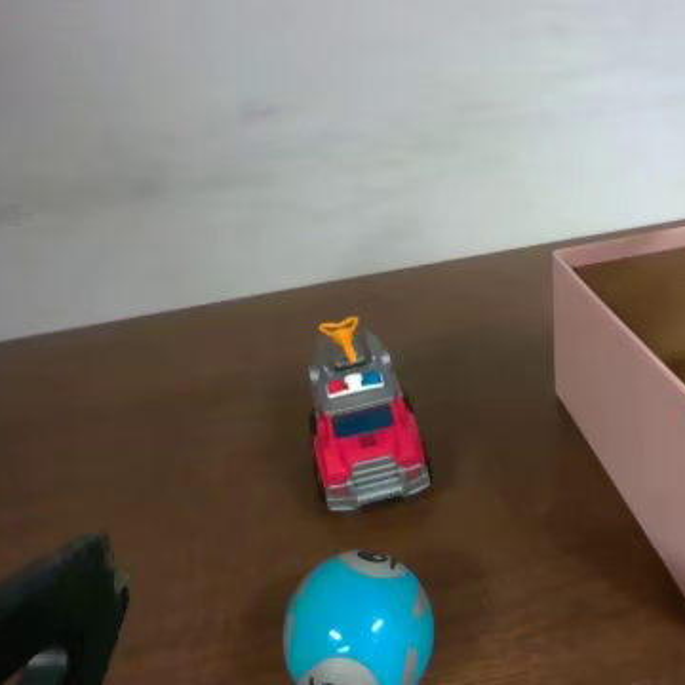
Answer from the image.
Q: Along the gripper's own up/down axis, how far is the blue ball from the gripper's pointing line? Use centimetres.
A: 11.9 centimetres down.
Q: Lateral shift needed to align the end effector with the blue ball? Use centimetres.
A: 2.0 centimetres to the left.
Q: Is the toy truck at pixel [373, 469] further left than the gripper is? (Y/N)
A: Y.
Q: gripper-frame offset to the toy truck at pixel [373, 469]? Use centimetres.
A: 2.4 centimetres to the left / 13.1 centimetres down / 19.4 centimetres forward.
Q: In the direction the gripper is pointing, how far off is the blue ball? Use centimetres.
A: 8.8 centimetres.
